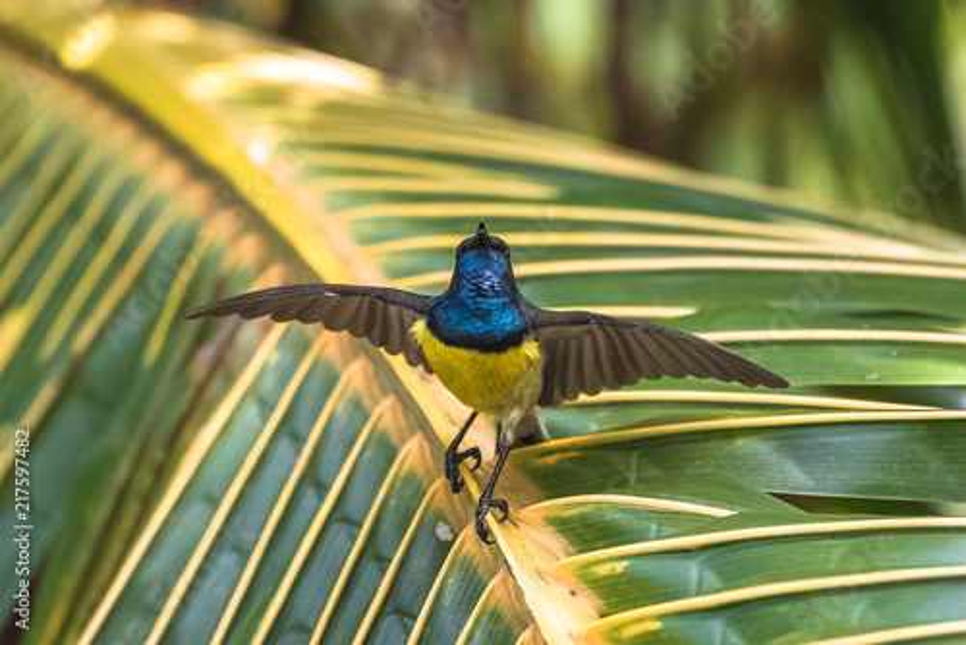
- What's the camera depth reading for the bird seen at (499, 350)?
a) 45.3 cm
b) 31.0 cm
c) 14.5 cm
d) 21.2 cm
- b
